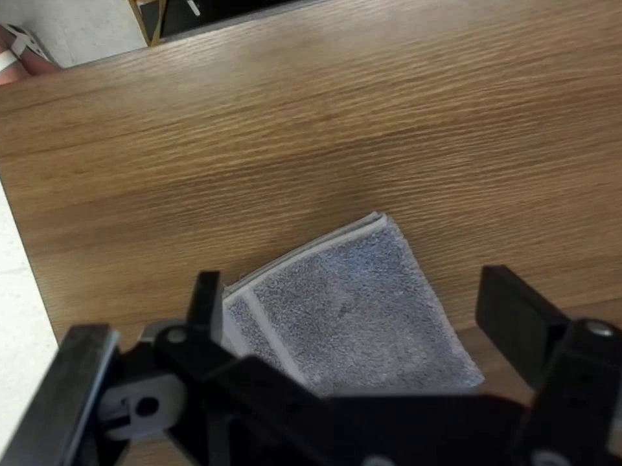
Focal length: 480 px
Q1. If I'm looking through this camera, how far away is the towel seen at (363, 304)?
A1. 0.38 m

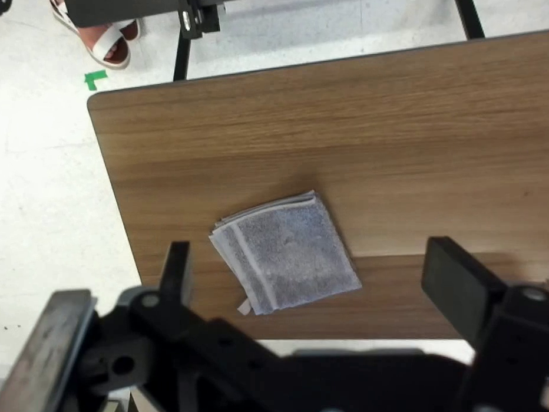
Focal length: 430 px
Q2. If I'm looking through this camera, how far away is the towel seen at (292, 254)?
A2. 0.61 m

